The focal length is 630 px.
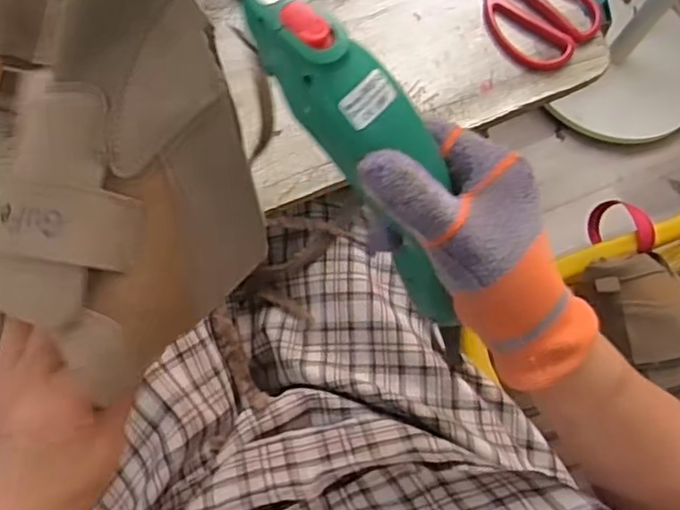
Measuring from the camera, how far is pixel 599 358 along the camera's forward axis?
321mm

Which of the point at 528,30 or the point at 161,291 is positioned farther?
the point at 528,30

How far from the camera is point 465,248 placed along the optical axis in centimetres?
28.3

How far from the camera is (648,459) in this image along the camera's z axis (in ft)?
1.09

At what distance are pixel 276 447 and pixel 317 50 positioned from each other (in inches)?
12.21

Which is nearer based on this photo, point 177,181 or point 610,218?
point 177,181

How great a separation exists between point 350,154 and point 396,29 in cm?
35.7

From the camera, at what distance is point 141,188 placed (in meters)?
0.28

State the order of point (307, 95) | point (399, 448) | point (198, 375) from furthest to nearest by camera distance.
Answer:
point (198, 375), point (399, 448), point (307, 95)

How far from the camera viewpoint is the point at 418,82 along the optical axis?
1.873ft

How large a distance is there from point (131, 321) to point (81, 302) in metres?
0.03

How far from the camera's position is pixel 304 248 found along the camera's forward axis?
0.56 metres

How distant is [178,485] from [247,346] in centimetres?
13.9

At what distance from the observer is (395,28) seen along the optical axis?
0.59 m

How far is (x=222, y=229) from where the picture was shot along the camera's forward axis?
1.002 ft

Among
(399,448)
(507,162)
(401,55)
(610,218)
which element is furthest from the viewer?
(610,218)

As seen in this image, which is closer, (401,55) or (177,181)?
(177,181)

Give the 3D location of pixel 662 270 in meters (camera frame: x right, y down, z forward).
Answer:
(0.340, 0.011, 0.699)

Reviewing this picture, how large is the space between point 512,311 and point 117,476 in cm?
33.2

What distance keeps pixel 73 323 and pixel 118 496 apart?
9.66 inches

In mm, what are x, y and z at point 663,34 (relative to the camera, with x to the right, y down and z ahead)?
(574, -398, 1120)

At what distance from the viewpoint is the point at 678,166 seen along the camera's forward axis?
115.1 cm

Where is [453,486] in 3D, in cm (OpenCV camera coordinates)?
(6.1, 12.4, 37.1)
